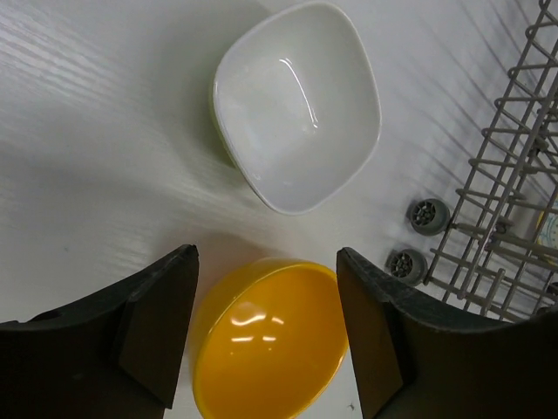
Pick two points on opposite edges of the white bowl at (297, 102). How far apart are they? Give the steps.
Physical span ~ 10.3 cm
Opposite edges: (261, 23), (337, 189)
Span in pixels = sqrt((337 - 261)**2 + (189 - 23)**2) = 183 px
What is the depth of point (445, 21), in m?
0.292
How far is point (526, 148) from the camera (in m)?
0.276
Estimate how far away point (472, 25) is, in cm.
31.2
